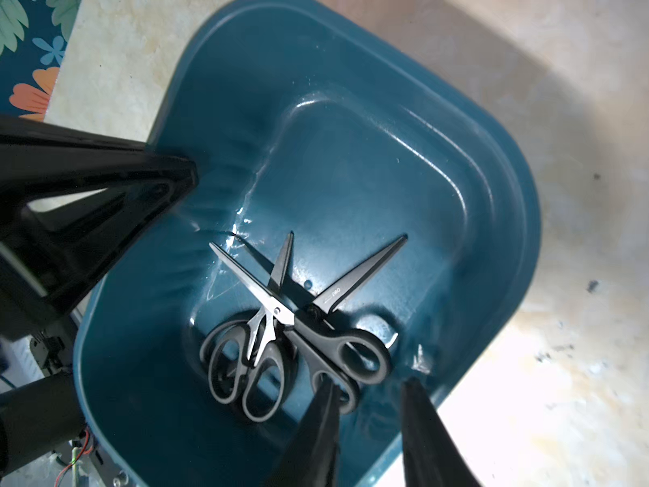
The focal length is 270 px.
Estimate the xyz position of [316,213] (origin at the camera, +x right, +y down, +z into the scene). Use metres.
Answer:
(-0.004, -0.017, 0.170)

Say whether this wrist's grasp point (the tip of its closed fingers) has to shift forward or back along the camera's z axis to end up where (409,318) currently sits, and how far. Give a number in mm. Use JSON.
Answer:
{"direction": "forward", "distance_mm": 58}

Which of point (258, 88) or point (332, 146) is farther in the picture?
point (332, 146)

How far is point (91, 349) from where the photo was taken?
0.165 metres

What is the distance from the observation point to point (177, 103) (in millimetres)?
120

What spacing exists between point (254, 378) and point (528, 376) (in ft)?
0.534

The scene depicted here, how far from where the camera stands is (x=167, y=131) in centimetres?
12.5

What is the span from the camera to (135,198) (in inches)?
5.07

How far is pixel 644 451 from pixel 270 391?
20.5 centimetres

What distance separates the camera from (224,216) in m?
0.184

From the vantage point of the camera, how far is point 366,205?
158 mm

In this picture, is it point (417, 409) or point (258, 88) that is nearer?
point (417, 409)

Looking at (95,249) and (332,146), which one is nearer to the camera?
(95,249)

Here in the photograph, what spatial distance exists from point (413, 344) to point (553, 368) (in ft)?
0.238

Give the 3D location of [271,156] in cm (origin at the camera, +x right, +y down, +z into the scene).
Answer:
(-3.1, -5.1, 17.4)

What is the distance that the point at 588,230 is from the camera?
0.398 feet

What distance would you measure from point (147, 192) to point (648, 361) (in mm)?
244

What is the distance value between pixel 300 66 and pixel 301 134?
37mm

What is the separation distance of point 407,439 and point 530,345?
114 mm

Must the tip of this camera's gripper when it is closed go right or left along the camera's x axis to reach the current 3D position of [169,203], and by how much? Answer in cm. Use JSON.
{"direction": "left", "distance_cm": 8.1}

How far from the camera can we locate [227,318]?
0.662 ft

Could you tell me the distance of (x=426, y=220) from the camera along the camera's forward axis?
14.6 cm

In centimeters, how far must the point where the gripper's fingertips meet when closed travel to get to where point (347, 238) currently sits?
8.7

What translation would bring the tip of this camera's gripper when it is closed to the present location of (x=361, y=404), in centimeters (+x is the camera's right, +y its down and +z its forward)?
(1.1, 3.8, 6.4)

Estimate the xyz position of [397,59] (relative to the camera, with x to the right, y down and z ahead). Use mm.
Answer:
(25, -59, 91)
